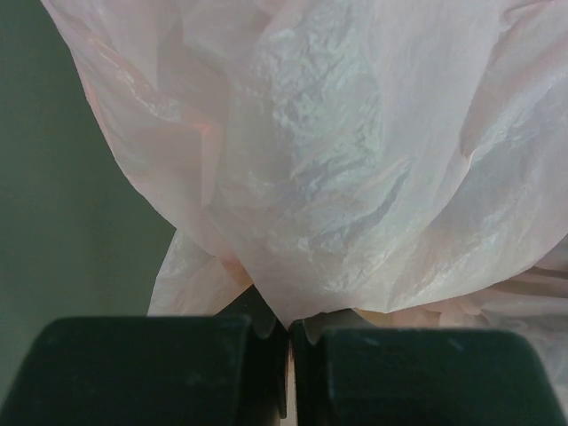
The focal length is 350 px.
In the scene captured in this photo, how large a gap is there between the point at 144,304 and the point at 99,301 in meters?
0.024

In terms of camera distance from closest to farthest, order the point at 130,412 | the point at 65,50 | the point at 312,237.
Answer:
1. the point at 130,412
2. the point at 312,237
3. the point at 65,50

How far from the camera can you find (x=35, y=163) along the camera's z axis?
16.3cm

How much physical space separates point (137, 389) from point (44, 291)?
0.610ft

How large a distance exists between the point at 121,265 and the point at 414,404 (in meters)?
0.190

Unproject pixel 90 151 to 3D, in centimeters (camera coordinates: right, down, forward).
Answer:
(-10.0, -2.8, 17.2)

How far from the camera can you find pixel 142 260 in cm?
19.4

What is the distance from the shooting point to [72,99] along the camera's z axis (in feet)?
0.539

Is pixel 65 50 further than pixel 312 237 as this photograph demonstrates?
Yes

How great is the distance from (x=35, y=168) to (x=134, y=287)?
0.263 ft

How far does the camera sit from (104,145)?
17.3cm

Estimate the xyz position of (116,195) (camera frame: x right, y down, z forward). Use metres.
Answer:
(-0.091, -0.006, 0.181)

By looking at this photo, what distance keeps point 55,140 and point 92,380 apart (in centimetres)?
16.9

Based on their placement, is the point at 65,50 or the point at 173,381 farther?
the point at 65,50

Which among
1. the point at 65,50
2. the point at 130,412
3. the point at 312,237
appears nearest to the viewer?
the point at 130,412

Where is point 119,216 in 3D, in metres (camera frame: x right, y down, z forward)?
(-0.091, 0.005, 0.184)

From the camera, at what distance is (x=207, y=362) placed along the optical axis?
3.6 cm

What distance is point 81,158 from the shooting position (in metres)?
0.171

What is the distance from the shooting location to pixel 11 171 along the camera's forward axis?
0.527 feet

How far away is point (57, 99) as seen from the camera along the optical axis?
0.162 m

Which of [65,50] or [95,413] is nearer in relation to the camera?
[95,413]

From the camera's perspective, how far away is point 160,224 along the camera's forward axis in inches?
7.60

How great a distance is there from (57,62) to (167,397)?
0.181 m
